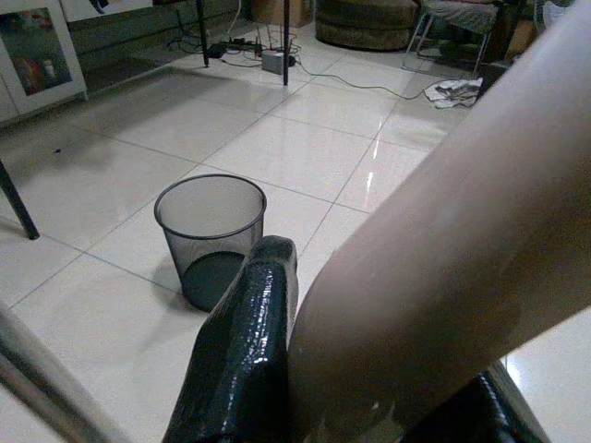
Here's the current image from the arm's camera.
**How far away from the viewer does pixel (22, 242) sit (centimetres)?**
100.0 centimetres

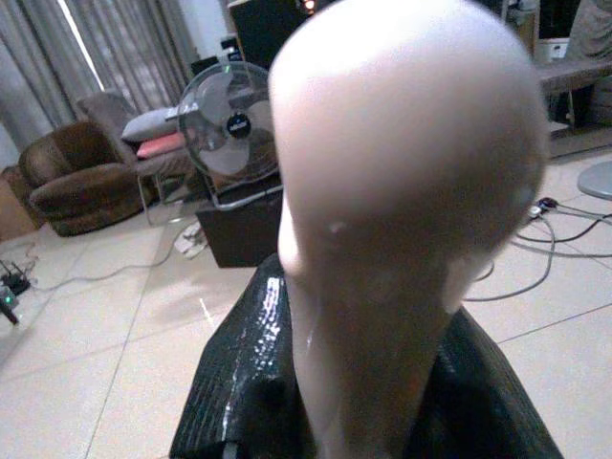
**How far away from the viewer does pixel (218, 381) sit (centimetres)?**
6.1 centimetres

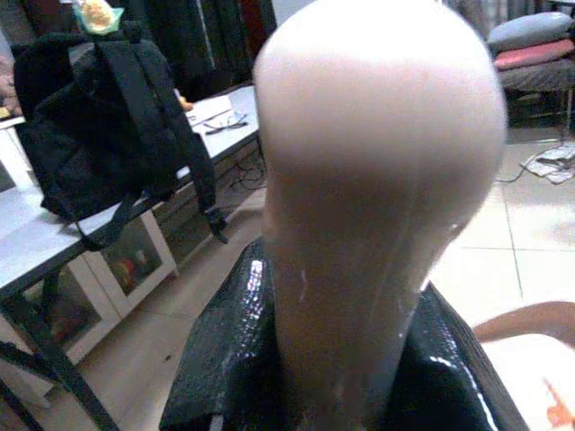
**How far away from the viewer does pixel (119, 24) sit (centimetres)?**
55.7 centimetres

